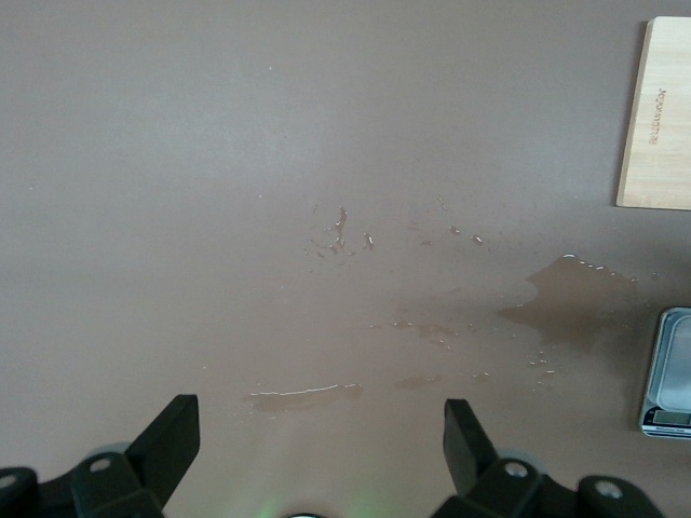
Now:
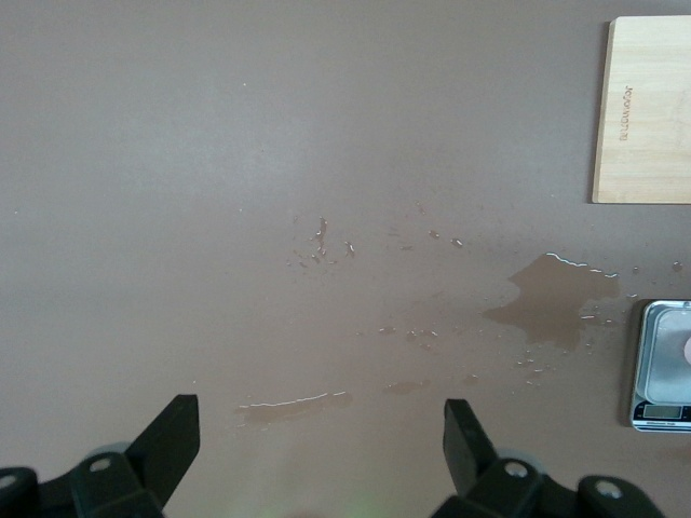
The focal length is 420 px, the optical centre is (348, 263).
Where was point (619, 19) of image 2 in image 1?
[657, 19]
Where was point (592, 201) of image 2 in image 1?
[616, 204]
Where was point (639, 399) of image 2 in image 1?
[650, 405]
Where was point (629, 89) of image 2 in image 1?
[663, 91]
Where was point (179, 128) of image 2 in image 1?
[201, 110]
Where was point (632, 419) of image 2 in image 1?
[641, 424]
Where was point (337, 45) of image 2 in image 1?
[367, 32]
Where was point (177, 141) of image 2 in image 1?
[198, 123]
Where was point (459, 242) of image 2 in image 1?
[479, 239]
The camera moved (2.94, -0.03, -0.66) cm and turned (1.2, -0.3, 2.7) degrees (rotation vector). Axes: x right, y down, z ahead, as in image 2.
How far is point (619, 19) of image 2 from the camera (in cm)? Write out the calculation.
In image 1: (657, 19)
Lens distortion: small
Without the rotation = (657, 19) rotated by (-1.2, 0.3, -2.7) degrees = (645, 16)
Parallax in x = 645 - 619 = 26 px
Pixels from centre = 645 - 348 = 297 px
Depth = (focal length * move right - pixels from centre * move ahead) / parallax = (420 * 2.94 - 297 * (-0.66)) / 26 = (1234.8 - (-196.02)) / 26 = 1430.82 / 26 = 55.0 cm
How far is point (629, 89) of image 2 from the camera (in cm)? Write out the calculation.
In image 1: (663, 91)
Lens distortion: small
Without the rotation = (663, 91) rotated by (-1.2, 0.3, -2.7) degrees = (655, 86)
Parallax in x = 655 - 629 = 26 px
Pixels from centre = 655 - 348 = 307 px
Depth = (focal length * move right - pixels from centre * move ahead) / parallax = (420 * 2.94 - 307 * (-0.66)) / 26 = (1234.8 - (-202.62)) / 26 = 1437.42 / 26 = 55.3 cm
